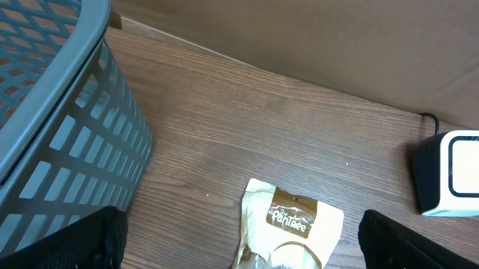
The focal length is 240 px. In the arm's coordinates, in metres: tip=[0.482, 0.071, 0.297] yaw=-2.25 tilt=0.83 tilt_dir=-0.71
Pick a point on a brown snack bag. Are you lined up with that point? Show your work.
Brown snack bag: at (292, 224)
Spot straight below the gripper: (232, 228)
Gap right in the image: about 0.087 m
Gap up in the image: about 0.006 m
Image right, in the arm's axes = (cos(yaw), sin(yaw)) = (cos(-2.25), sin(-2.25)) = (-0.628, -0.778)
Image up, in the arm's axes = (-sin(yaw), cos(yaw)) = (0.778, -0.628)
Move = gap right * image right + gap up * image up = 0.087 * (-0.628, -0.778) + 0.006 * (0.778, -0.628) = (-0.050, -0.071) m
New position = tip + move = (0.482, 0.071) + (-0.050, -0.071) = (0.432, 0.000) m
Distance to move = sqrt((-0.050)^2 + (-0.071)^2) = 0.087 m
Lined up (within 0.02 m)? 0.087 >= 0.02, so no
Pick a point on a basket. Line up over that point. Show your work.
Basket: at (75, 134)
Spot straight below the gripper: (232, 228)
Gap right in the image: about -0.123 m
Gap up in the image: about 0.064 m
Image right, in the arm's axes = (cos(yaw), sin(yaw)) = (cos(-2.25), sin(-2.25)) = (-0.628, -0.778)
Image up, in the arm's axes = (-sin(yaw), cos(yaw)) = (0.778, -0.628)
Move = gap right * image right + gap up * image up = -0.123 * (-0.628, -0.778) + 0.064 * (0.778, -0.628) = (0.127, 0.056) m
New position = tip + move = (0.482, 0.071) + (0.127, 0.056) = (0.609, 0.127) m
Distance to move = sqrt(0.127^2 + 0.056^2) = 0.139 m
Already lined up (within 0.02 m)? 0.139 >= 0.02, so no
